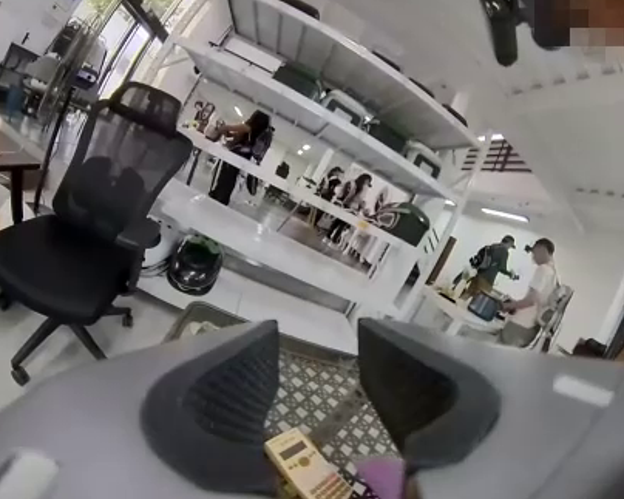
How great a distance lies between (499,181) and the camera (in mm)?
3747

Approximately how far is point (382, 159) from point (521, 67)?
1.769 m

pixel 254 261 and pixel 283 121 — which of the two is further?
pixel 254 261

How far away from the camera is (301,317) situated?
1.746 m

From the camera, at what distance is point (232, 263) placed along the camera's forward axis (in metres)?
1.782

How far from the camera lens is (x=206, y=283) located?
4.494 feet

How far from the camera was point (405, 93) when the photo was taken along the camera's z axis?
1.105 m

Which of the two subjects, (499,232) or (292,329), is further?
(499,232)

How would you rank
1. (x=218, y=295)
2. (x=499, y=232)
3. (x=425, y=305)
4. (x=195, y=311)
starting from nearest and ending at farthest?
(x=195, y=311) → (x=218, y=295) → (x=425, y=305) → (x=499, y=232)

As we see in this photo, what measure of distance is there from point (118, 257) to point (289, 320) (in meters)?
1.155

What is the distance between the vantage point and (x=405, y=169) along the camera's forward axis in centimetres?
117.7

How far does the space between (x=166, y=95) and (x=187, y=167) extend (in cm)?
190.0

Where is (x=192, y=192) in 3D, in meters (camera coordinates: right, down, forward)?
(-0.850, -0.381, 1.504)

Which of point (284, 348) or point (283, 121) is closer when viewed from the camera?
point (284, 348)

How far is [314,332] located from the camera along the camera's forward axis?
163.5cm

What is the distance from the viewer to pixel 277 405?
442mm

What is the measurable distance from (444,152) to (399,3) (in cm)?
136.7

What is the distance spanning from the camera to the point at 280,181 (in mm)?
1106

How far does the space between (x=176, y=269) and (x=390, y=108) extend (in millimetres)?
1769

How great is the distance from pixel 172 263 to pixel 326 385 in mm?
1136

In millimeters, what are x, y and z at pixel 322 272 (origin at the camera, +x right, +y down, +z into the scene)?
(63, 147, 1466)

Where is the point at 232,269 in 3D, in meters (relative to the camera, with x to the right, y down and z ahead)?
(-0.623, 0.167, 1.798)

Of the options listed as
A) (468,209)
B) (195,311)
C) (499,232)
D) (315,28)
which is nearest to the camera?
(195,311)
